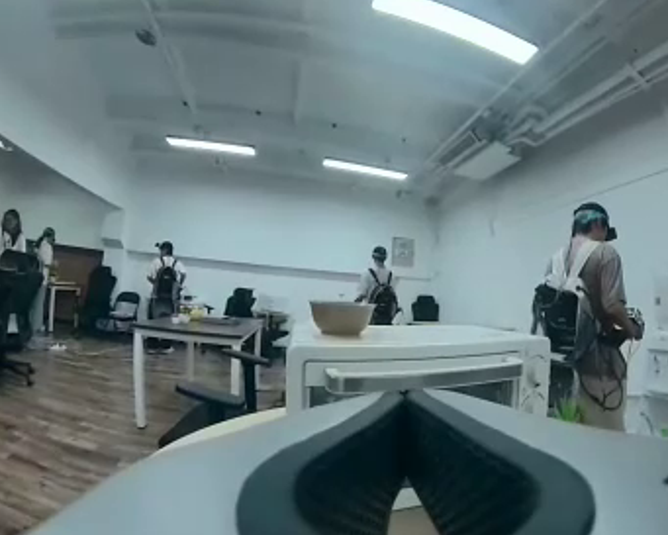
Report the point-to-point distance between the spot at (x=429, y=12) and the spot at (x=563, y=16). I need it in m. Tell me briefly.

Best guess: 1.50 meters.

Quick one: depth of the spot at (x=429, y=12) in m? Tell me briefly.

I'd estimate 1.40 meters.

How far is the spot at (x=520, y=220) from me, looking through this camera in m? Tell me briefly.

The depth is 3.24 meters.

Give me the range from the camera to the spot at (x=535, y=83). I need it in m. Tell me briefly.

The spot at (x=535, y=83) sits about 2.28 meters away.

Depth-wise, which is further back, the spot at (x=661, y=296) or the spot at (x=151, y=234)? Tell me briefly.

The spot at (x=151, y=234) is the farther one.

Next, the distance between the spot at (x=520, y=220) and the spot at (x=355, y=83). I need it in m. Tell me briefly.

Estimated: 2.67 meters.

